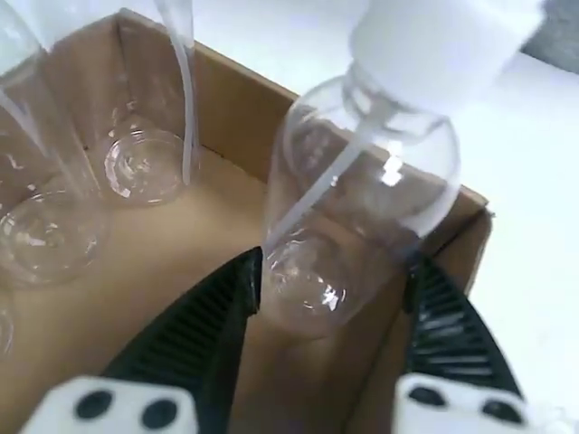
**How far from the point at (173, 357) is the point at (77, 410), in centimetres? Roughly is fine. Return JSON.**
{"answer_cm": 2}

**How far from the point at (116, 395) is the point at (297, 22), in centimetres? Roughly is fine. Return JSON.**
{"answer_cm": 26}

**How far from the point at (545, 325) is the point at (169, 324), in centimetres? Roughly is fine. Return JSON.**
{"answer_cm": 17}

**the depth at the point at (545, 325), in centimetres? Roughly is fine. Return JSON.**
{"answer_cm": 18}

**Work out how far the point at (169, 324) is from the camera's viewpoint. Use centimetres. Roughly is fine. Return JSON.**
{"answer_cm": 10}

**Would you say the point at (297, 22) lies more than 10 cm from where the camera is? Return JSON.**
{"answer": true}

